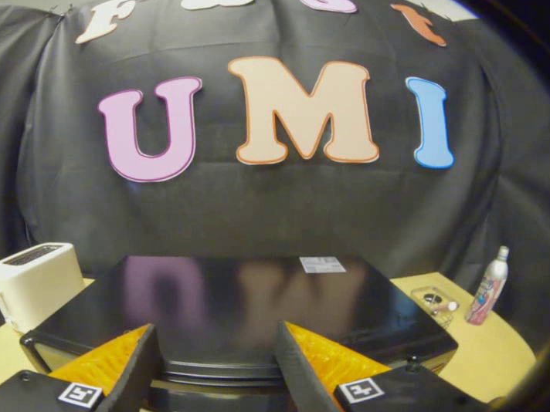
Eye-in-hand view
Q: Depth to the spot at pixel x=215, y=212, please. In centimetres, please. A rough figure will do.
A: It's about 59 cm away.
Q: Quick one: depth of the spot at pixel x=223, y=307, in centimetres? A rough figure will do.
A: 19 cm or so.
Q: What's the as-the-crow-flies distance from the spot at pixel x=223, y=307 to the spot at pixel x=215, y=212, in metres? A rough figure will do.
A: My estimate is 0.42 m.
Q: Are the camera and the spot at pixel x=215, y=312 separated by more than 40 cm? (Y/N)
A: N
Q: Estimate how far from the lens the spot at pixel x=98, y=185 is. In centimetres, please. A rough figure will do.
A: Somewhere near 56 cm.
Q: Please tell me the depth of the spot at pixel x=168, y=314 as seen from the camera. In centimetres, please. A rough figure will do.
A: Somewhere near 17 cm.
